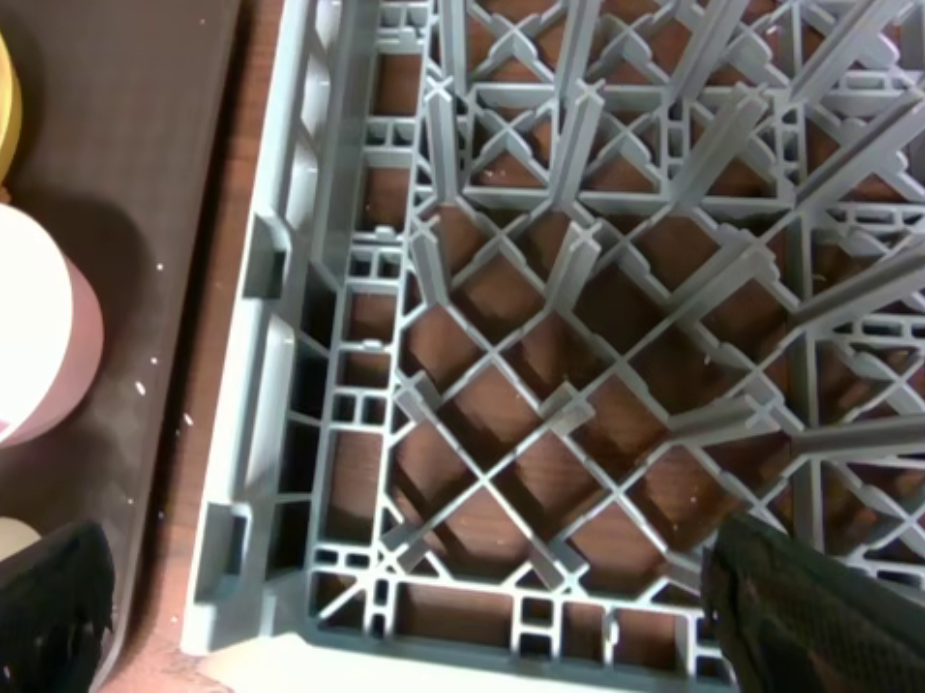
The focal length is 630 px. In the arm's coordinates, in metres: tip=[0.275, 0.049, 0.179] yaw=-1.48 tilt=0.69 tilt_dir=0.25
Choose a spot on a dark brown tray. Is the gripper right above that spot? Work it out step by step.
Dark brown tray: pixel (119, 57)
Spot straight below the gripper: (455, 529)
Offset right in the image ≈ -0.187 m
Offset up in the image ≈ 0.256 m
Image right, in the arm's axes = (cos(yaw), sin(yaw)) = (cos(-1.48), sin(-1.48)) = (0.091, -0.996)
Image up, in the arm's axes = (-sin(yaw), cos(yaw)) = (0.996, 0.091)
Move = offset right · image right + offset up · image up = -0.187 · (0.091, -0.996) + 0.256 · (0.996, 0.091) = (0.238, 0.210) m
New position = tip + move = (0.275, 0.049) + (0.238, 0.210) = (0.513, 0.259) m
Length of the move = √(0.238² + 0.210²) = 0.317 m
Lined up (within 0.02 m)? 0.317 ≥ 0.02, so no
